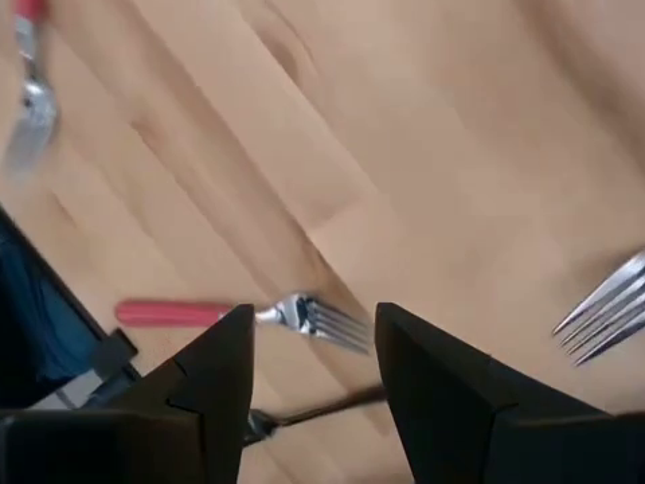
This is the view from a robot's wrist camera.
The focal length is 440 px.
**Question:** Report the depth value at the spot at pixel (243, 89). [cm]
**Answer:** 21.1 cm

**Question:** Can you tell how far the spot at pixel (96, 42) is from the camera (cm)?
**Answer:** 22.8 cm

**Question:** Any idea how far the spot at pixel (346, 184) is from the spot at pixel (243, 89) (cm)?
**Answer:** 6.9 cm

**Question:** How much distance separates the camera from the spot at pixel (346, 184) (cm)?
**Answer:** 21.1 cm

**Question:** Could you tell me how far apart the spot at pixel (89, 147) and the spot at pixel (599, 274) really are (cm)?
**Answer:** 27.7 cm

